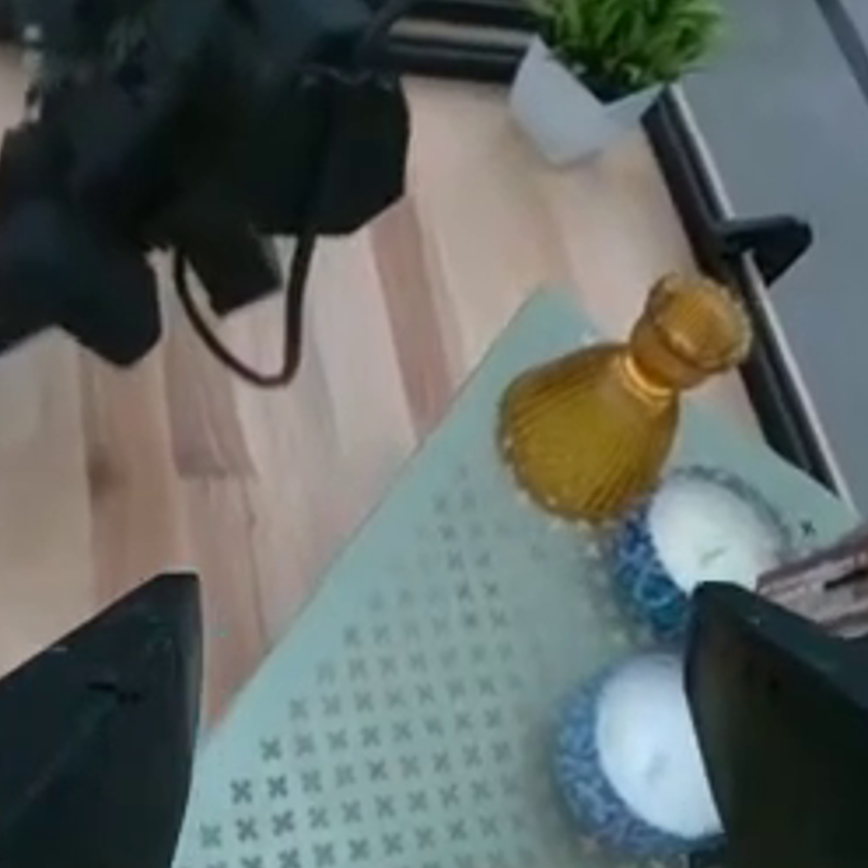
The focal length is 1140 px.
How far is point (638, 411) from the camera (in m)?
0.400
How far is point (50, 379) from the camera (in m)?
0.570
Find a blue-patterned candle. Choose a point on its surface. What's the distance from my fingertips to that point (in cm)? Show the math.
Where the fingertips would meet: at (450, 625), depth ~ 10.9 cm
Blue-patterned candle: at (631, 771), depth ~ 34.8 cm
Forward = object depth - fingertip depth = 34.8 - 10.9 = 23.9 cm
Right of the fingertips ~ 7.9 cm
Down from the fingertips ~ 8.6 cm
Total distance = sqrt(forward**2 + right**2 + down**2) = sqrt(23.9**2 + 7.9**2 + 8.6**2) = 26.6 cm
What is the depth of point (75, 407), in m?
0.566
